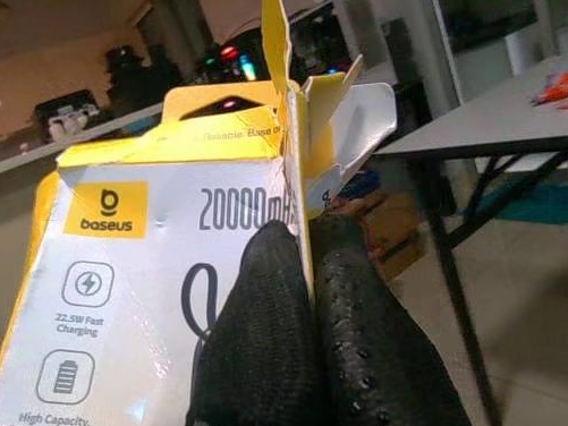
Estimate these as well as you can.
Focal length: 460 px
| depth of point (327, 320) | 6.7 centimeters. |
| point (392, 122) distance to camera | 13.6 centimeters. |
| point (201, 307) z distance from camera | 12.3 centimeters. |
